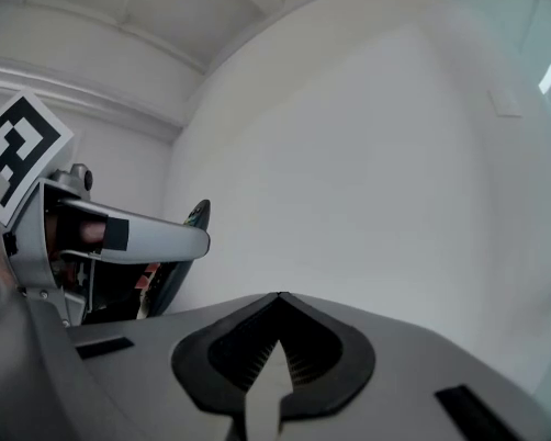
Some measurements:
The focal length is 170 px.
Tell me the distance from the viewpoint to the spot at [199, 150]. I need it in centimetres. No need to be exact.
Around 105 centimetres.
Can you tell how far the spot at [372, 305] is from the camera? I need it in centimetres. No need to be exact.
Estimated at 36 centimetres.
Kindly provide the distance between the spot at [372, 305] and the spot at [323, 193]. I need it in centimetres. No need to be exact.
About 33 centimetres.
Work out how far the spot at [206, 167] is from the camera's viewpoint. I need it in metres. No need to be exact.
About 0.94 metres.
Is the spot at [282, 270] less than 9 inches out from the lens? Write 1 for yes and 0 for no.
0
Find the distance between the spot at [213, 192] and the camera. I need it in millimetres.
It's roughly 856 millimetres from the lens.
